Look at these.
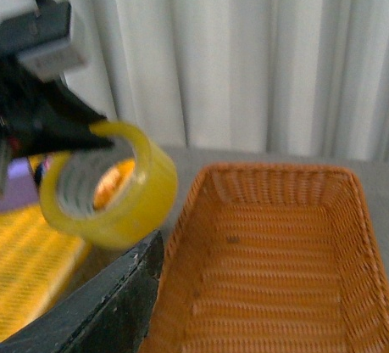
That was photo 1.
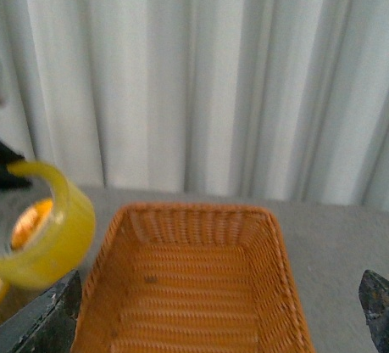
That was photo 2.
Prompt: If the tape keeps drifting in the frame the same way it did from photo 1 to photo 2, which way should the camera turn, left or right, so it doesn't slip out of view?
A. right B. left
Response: B. left

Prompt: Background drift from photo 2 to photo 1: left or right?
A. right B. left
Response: A. right

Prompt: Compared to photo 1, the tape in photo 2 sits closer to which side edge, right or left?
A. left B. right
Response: A. left

